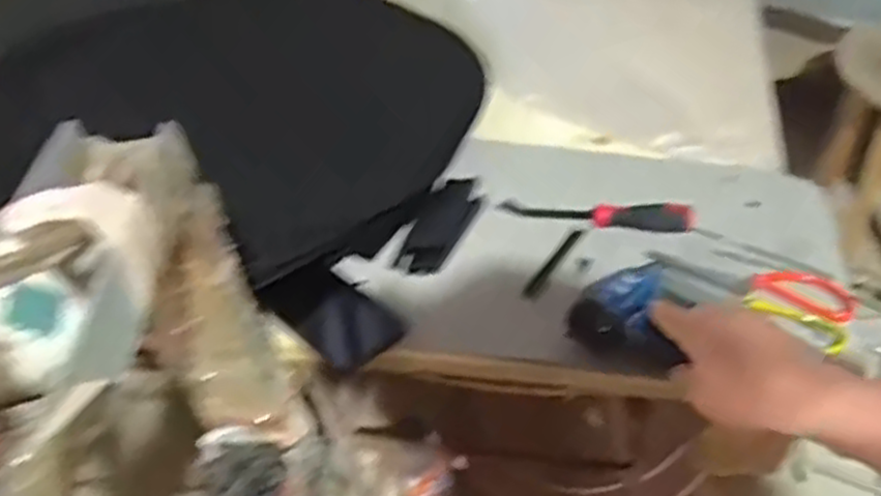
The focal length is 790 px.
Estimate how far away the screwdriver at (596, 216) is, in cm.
82.4
